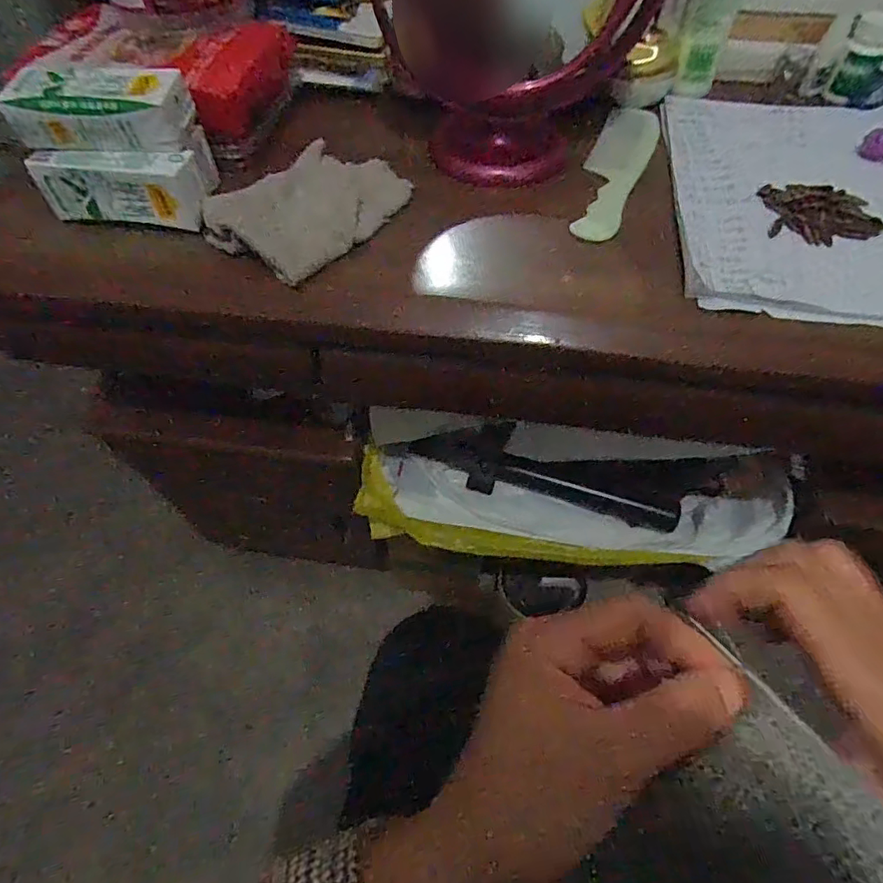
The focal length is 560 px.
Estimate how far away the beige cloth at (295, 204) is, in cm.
43.5
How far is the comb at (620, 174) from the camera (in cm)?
48.5
